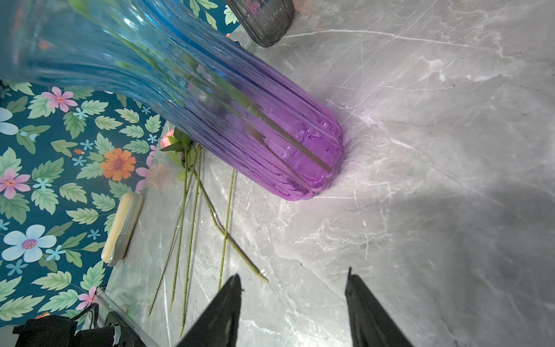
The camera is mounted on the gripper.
farther one between the spot at <56, 267> and the spot at <387, 309>	the spot at <56, 267>
the spot at <457, 13> z distance from camera	179 millimeters
more remote of the spot at <208, 44> and the blue-and-purple vase @ <271, 134>	the blue-and-purple vase @ <271, 134>
depth at the spot at <279, 126>	161 millimeters
distance camera to the spot at <58, 96>	662 millimeters
the spot at <163, 113> depth from viewpoint	139 millimeters
point-to-point distance the blue-and-purple vase @ <271, 134>–the spot at <163, 113>	74 millimeters
